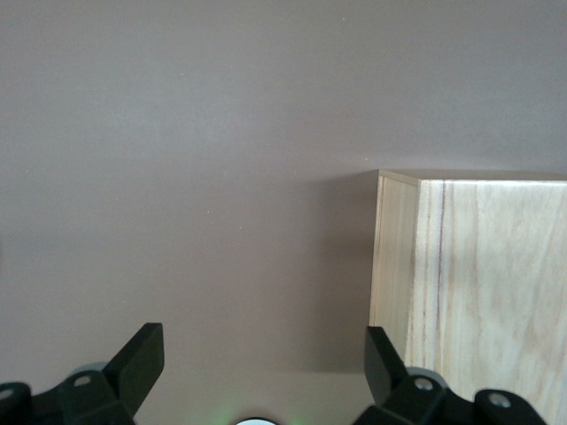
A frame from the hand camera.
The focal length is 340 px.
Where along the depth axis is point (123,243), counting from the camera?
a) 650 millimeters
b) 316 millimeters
a) 650 millimeters
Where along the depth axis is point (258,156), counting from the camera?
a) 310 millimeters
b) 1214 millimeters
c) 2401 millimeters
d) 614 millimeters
d) 614 millimeters
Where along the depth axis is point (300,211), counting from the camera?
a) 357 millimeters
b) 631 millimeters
b) 631 millimeters
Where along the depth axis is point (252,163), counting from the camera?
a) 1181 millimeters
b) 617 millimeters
b) 617 millimeters
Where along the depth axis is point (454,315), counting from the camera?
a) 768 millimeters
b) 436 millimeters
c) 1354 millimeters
b) 436 millimeters
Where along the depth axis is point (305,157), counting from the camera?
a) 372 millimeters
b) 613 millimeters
b) 613 millimeters
